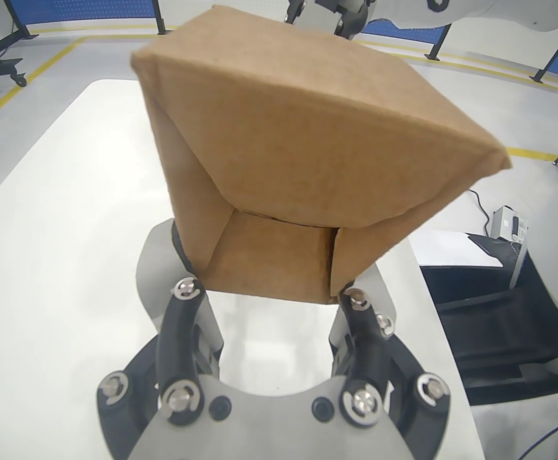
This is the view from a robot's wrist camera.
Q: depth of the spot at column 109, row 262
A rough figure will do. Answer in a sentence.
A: From the lens, the spot at column 109, row 262 is about 27cm away.
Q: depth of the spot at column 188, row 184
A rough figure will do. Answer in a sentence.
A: From the lens, the spot at column 188, row 184 is about 7cm away.
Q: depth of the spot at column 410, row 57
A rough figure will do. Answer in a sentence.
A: From the lens, the spot at column 410, row 57 is about 260cm away.
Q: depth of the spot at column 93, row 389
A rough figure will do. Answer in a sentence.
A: From the lens, the spot at column 93, row 389 is about 19cm away.
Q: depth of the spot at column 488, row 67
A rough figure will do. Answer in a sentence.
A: From the lens, the spot at column 488, row 67 is about 270cm away.
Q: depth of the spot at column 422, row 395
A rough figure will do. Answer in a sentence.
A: From the lens, the spot at column 422, row 395 is about 7cm away.
